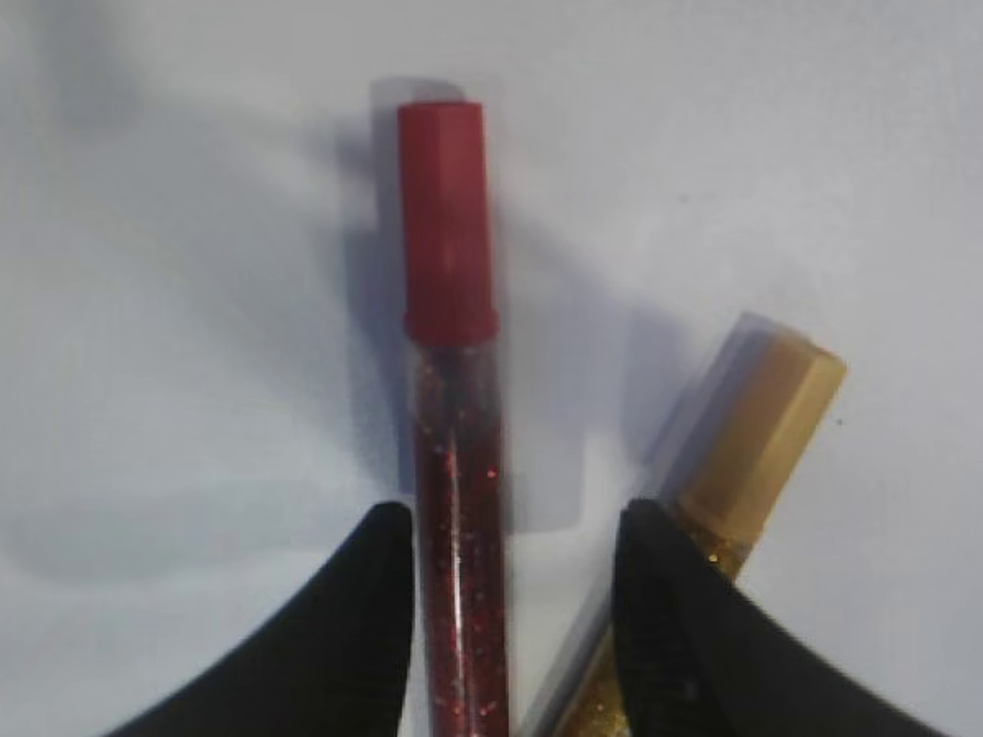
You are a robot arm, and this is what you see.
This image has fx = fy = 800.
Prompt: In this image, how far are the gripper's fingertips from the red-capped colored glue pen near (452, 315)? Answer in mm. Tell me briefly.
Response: About 41mm from the red-capped colored glue pen.

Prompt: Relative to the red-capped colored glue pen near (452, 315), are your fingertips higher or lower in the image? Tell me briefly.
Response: In the image, the fingertips appear lower than the red-capped colored glue pen near (452, 315).

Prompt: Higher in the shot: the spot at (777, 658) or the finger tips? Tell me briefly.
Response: In the shot, the finger tips appear higher than the spot at (777, 658).

